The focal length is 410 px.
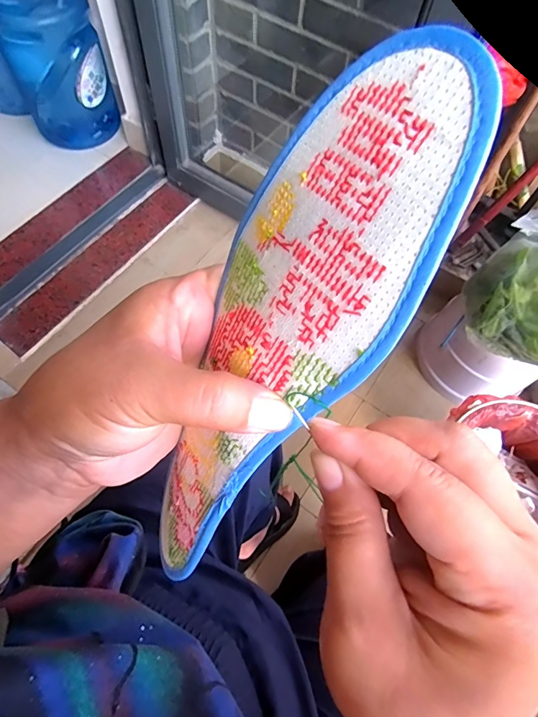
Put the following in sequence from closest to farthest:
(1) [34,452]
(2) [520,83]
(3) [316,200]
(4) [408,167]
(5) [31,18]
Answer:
(4) [408,167] → (3) [316,200] → (1) [34,452] → (2) [520,83] → (5) [31,18]

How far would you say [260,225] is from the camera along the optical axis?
15.0 cm

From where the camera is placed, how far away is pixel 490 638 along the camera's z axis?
0.11 m

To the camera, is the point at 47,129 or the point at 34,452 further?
the point at 47,129

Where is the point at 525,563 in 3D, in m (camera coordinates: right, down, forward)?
(0.069, 0.056, 0.110)

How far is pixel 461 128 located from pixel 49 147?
5.251 feet

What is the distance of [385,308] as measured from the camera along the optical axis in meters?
0.12

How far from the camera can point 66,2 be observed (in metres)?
1.03

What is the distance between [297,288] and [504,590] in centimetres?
10.4

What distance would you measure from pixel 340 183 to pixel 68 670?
24.0 cm

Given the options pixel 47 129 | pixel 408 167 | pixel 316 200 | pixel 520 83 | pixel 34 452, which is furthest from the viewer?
pixel 47 129

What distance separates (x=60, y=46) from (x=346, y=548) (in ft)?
4.71

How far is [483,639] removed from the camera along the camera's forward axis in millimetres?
106

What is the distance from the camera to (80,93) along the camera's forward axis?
1203 millimetres

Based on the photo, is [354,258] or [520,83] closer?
[354,258]

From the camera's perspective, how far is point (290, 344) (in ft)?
0.46

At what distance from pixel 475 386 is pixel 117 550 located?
0.92 meters

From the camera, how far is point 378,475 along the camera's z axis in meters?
0.13

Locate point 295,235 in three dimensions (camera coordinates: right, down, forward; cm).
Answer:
(0.9, -4.2, 13.8)

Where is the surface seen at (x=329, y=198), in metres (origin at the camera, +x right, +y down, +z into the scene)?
(0.019, -0.051, 0.128)

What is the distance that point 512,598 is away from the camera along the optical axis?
4.15 inches

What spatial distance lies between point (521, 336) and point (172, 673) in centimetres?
78.3

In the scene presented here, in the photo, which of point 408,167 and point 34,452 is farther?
point 34,452
